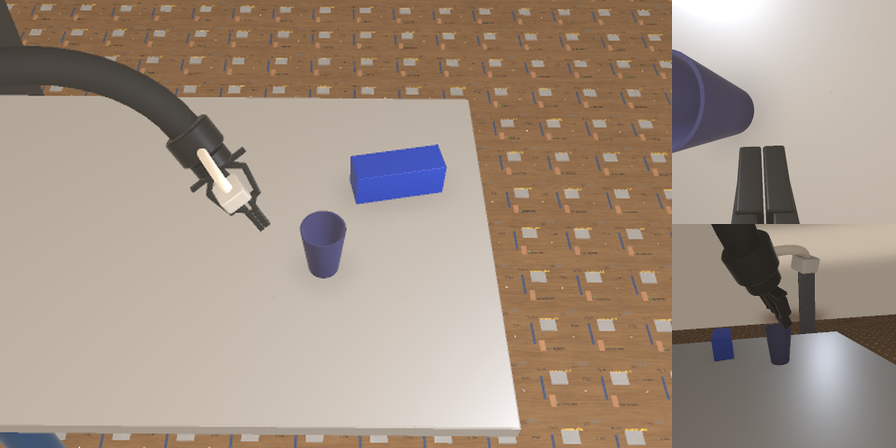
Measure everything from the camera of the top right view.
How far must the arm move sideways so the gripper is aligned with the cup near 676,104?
70 millimeters to the left.

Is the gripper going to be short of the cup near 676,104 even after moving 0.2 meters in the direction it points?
No.

